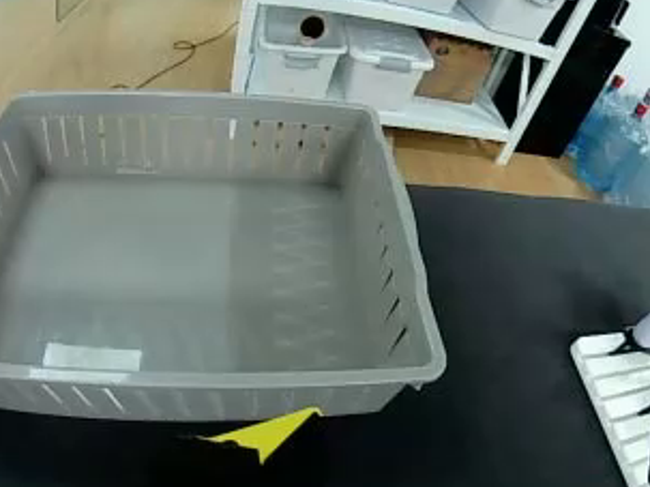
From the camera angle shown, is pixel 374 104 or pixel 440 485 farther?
pixel 374 104

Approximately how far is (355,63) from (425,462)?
4.768ft

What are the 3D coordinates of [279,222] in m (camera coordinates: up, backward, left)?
(0.018, -0.380, 0.038)

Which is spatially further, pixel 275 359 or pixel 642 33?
pixel 642 33

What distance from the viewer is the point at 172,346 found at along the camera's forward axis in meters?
0.292

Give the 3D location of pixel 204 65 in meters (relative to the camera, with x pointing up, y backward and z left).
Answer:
(0.836, -2.051, 0.641)

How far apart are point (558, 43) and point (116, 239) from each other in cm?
164.1

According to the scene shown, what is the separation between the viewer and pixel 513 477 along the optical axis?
0.245 m

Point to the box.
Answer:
[176,370]

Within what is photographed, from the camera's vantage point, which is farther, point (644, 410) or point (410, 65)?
point (410, 65)

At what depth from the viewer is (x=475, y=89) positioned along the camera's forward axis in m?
1.764

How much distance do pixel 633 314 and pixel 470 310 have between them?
0.598ft

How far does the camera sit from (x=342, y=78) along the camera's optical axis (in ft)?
5.320

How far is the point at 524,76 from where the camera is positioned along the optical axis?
5.444 ft

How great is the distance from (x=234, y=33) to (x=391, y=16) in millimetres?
1292

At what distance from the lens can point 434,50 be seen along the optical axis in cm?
162.7

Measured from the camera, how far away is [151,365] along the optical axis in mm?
279

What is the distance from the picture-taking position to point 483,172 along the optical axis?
177.3cm
